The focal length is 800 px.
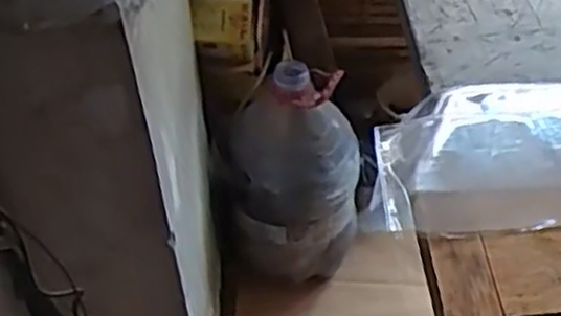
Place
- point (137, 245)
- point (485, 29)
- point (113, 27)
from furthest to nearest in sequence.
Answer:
point (137, 245) > point (113, 27) > point (485, 29)

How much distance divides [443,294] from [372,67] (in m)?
1.367

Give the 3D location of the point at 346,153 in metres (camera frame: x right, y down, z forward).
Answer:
(0.123, -0.009, 1.451)

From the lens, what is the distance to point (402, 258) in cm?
155.4

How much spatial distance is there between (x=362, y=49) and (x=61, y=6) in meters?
1.077

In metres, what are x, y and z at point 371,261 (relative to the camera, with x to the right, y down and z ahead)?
(0.180, 0.204, 1.564)

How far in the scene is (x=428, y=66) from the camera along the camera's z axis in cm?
67.4

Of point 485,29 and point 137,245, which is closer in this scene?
point 485,29

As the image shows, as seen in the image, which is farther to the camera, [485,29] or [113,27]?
[113,27]

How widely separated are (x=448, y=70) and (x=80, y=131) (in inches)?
16.21

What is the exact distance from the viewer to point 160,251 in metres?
1.042

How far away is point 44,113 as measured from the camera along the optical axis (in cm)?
85.2

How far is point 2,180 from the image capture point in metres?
0.922

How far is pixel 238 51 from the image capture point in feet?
4.433

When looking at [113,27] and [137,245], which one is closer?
[113,27]

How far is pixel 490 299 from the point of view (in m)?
0.474

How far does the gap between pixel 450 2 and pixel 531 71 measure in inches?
5.28

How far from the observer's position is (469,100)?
64.0 centimetres

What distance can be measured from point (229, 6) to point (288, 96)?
0.564 feet

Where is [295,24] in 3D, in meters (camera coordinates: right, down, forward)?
(0.036, -0.281, 1.696)

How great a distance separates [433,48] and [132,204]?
0.446 meters

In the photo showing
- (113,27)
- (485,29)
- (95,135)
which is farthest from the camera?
(95,135)

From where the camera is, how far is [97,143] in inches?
35.40
